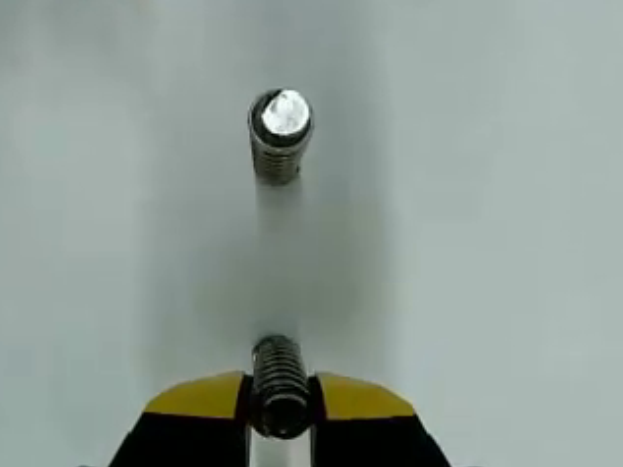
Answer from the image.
Does pixel <539, 63> lie farther from the camera than pixel <179, 365>?
a. Yes
b. No
a
Guess how far pixel <419, 22> is from the lens.
a. 6.2 in
b. 12.1 in
c. 3.2 in
a
Quick one: depth of pixel <511, 36>?
a. 6.5 in
b. 25.1 in
c. 12.7 in
a
What distance separates pixel <439, 273> from pixel <179, 365>?
a. 2.4 in
b. 4.0 in
c. 1.4 in
d. 0.9 in
b
